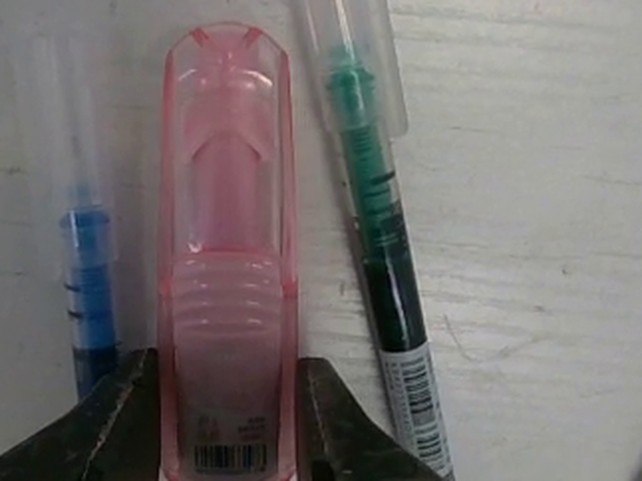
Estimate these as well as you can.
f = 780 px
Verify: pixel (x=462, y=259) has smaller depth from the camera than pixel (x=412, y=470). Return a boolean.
False
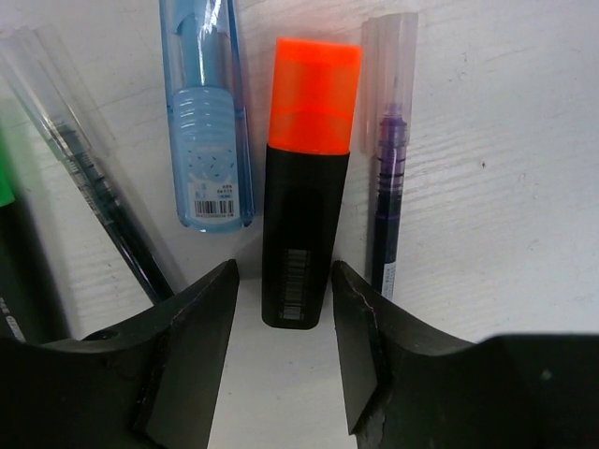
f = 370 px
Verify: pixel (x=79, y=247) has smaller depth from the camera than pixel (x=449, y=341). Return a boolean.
False
